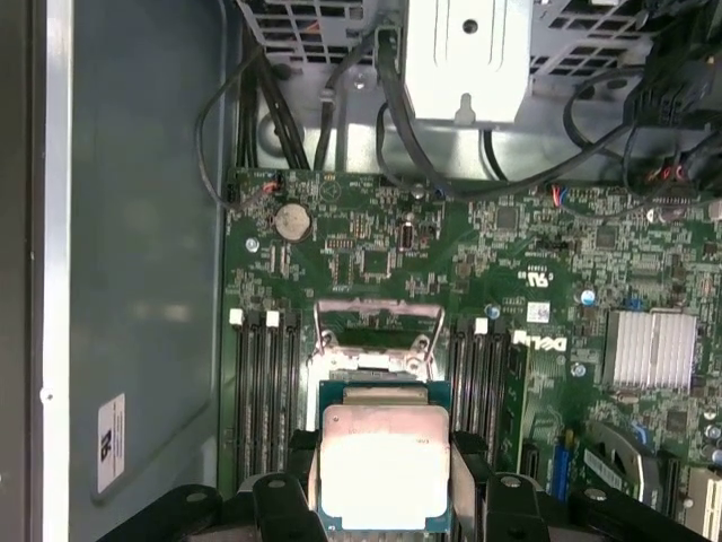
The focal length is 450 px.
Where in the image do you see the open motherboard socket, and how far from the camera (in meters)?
(379,360), 0.260 meters

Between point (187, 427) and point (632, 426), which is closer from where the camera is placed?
point (187, 427)

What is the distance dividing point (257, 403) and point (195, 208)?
121mm

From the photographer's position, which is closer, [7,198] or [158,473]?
[7,198]

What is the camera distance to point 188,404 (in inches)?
9.01

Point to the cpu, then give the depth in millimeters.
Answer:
(384, 465), 142 millimeters

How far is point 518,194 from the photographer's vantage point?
259 mm

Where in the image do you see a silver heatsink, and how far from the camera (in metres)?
(650, 348), 0.253 metres

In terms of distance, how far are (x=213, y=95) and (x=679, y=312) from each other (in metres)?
0.288

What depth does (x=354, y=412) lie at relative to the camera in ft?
0.467

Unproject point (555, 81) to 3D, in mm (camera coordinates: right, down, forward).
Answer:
(116, -116, 264)

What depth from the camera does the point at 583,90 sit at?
268 millimetres

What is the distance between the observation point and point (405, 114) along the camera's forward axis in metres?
0.186

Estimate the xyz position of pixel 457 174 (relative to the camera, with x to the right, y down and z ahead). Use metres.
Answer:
(0.059, -0.062, 0.270)

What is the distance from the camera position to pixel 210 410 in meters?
0.261

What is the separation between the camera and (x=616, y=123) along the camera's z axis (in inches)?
10.59

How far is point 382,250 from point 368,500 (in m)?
0.148

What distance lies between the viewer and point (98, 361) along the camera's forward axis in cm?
14.7

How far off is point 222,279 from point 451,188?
142 mm

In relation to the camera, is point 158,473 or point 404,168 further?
point 404,168
